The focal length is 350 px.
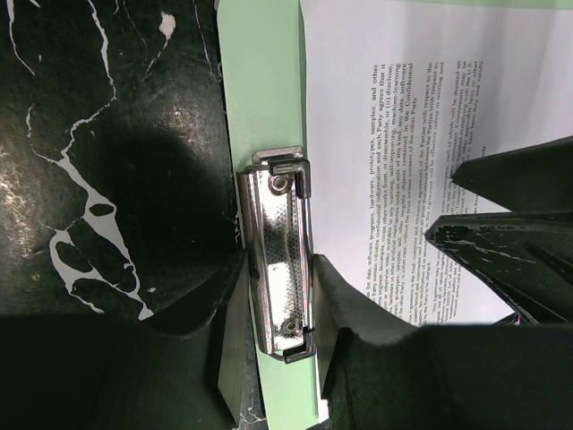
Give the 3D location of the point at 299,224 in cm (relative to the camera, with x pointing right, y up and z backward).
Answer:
(0.5, -0.2, -14.2)

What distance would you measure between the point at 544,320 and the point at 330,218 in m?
0.094

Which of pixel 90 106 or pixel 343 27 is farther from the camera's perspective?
pixel 343 27

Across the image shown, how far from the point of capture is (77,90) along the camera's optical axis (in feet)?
0.353

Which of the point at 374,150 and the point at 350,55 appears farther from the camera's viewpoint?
the point at 374,150

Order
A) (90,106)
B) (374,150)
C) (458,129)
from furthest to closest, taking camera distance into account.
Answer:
(458,129), (374,150), (90,106)

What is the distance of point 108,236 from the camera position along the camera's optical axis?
125mm

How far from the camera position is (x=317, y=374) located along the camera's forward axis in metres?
0.081

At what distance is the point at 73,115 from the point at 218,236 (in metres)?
0.066

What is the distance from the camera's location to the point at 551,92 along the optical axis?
214mm

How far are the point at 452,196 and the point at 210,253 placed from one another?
142 millimetres

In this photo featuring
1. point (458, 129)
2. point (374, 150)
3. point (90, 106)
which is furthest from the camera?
point (458, 129)

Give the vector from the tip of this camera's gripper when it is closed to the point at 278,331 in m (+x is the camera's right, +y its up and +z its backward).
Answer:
(-0.002, -0.032, -0.007)

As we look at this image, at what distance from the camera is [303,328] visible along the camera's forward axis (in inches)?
6.30

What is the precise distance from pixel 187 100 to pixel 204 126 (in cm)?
1.1

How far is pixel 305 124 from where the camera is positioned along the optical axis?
0.145 m

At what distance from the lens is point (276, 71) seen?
0.435 ft

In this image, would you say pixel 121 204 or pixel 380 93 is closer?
pixel 121 204

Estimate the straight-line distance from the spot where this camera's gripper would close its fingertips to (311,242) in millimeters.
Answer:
15

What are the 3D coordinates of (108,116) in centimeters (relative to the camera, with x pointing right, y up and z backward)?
(-5.9, 3.3, -11.3)

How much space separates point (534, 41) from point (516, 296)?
0.150m

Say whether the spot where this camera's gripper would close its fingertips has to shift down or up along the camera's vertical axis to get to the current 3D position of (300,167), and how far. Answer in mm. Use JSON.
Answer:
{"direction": "up", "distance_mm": 38}

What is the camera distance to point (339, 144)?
0.155m

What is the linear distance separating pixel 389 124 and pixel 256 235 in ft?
0.272

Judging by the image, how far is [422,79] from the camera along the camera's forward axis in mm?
165

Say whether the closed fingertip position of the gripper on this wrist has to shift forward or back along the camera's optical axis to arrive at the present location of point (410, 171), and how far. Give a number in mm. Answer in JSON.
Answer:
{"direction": "forward", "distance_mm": 31}

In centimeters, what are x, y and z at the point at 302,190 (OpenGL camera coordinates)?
(0.6, 1.1, -13.6)
